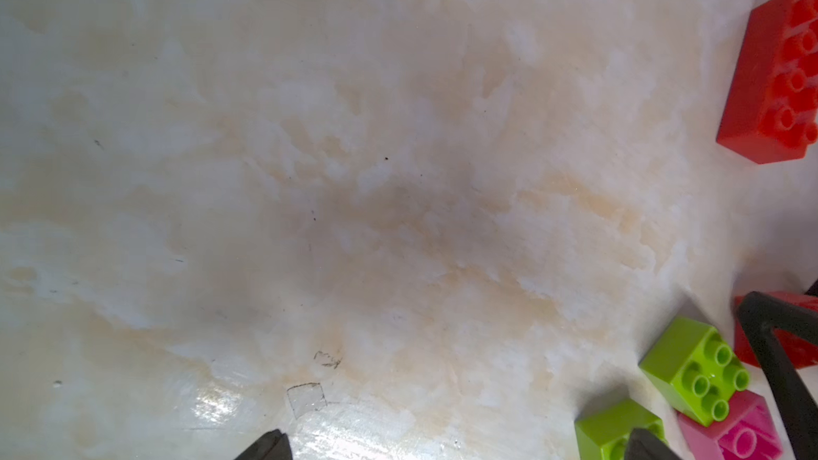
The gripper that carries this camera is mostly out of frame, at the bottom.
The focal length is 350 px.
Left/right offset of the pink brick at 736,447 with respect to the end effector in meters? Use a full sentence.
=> For the fingers to line up with the pink brick at 736,447, the hand should shift 0.134 meters to the right.
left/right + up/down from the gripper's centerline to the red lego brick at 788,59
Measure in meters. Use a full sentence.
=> Before approaching the red lego brick at 788,59, the arm must first move 0.149 meters to the right and 0.090 meters up.
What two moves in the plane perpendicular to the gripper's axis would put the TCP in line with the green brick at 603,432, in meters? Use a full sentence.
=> To center the green brick at 603,432 on the tool axis, the gripper moves 0.066 meters to the right and 0.045 meters down.
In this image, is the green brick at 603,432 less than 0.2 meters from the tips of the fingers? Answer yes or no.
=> yes
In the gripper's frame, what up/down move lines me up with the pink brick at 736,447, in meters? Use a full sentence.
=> In the gripper's frame, the vertical correction needed to align with the pink brick at 736,447 is 0.063 meters down.
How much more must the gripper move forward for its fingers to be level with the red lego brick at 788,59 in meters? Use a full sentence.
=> Only counting the approach direction, the red lego brick at 788,59 is forward of the fingertip plane by 0.113 meters.
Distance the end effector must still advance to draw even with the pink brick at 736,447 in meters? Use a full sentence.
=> The approach depth from the fingertips to the pink brick at 736,447 is about 0.047 meters.
